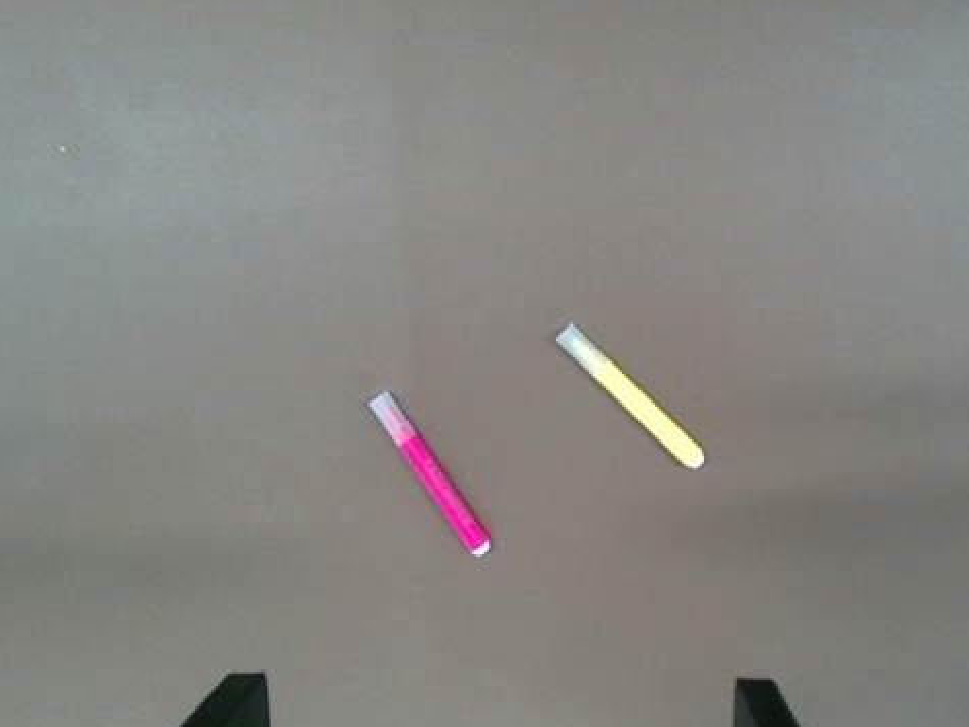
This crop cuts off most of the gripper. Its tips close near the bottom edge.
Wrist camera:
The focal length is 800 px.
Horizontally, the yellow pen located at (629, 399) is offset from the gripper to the right.
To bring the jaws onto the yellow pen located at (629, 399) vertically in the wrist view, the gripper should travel 0.02 meters up.
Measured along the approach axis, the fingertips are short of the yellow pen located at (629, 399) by 0.38 meters.
